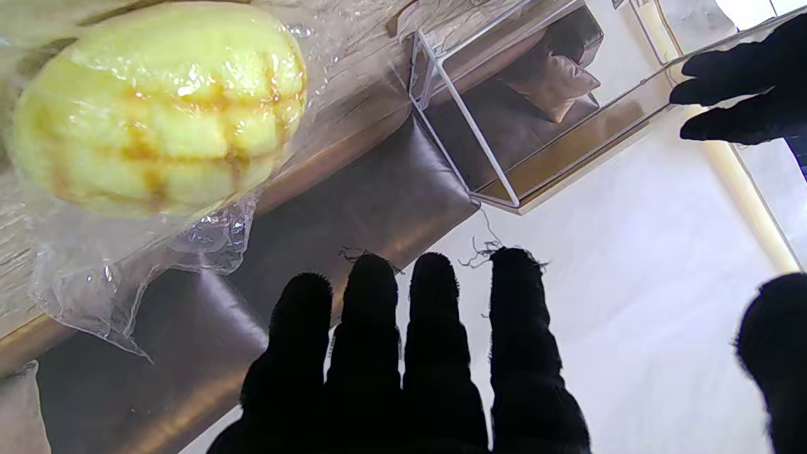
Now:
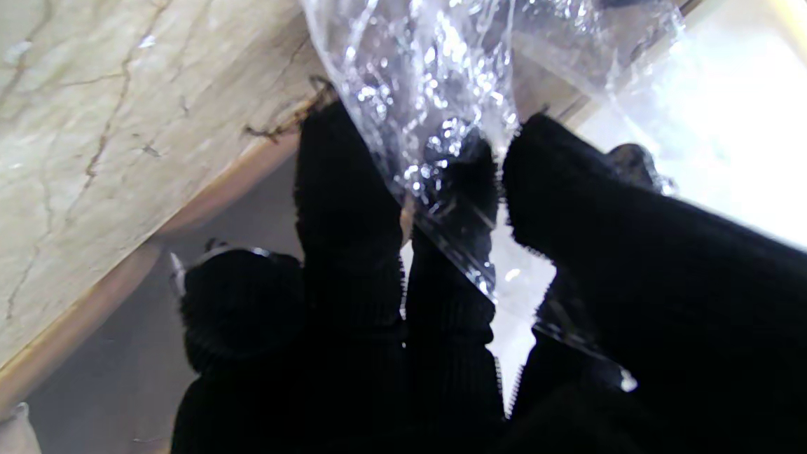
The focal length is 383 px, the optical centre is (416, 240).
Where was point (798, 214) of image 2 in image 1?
[711, 306]
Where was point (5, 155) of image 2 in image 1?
hidden
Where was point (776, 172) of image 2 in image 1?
[696, 268]
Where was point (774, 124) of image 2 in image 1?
[696, 229]
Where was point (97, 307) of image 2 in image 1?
[125, 284]
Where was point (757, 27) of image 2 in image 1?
[688, 152]
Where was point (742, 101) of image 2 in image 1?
[673, 207]
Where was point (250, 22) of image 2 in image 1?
[334, 93]
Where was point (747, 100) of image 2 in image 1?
[677, 207]
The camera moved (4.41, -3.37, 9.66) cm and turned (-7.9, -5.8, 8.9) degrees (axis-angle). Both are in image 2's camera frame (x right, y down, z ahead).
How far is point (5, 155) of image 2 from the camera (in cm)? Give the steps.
Match in image 1: hidden, so can't triangulate
Depth by eye ≈ 18.0 cm
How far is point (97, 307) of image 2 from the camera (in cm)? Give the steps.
Match in image 1: (125, 284)
Lens distortion: small
Corrected for the turn = (125, 284) rotated by (7.9, 5.8, -8.9) degrees = (190, 268)
Disparity in x = 190 - 97 = 93 px
Pixels from centre = 190 - 416 = -226 px
Depth = (focal length * move right - pixels from centre * move ahead) / disparity = (383 * 4.41 - (-226) * 9.66) / 93 = (1689.03 - (-2183.16)) / 93 = 3872.19 / 93 = 41.6 cm
